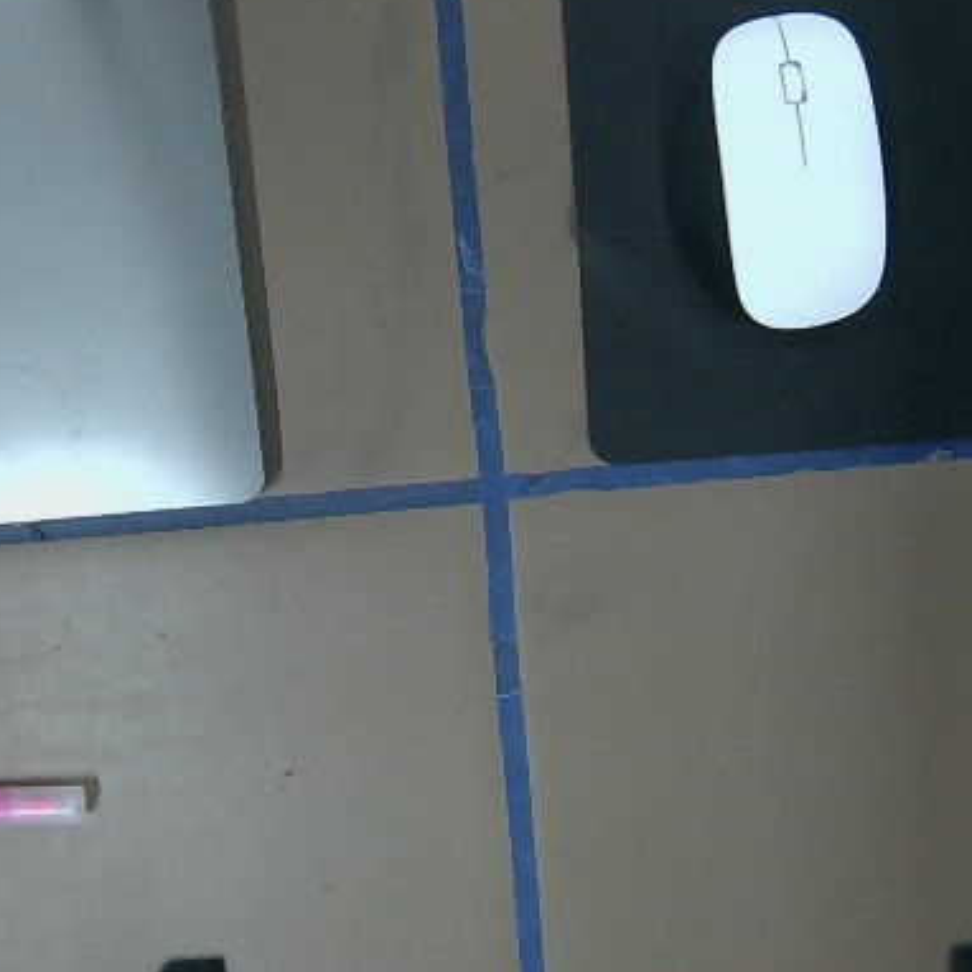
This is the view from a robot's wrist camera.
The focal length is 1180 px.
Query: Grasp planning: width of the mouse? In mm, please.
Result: 60 mm
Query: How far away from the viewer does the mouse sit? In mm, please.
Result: 428 mm
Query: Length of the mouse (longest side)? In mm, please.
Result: 113 mm
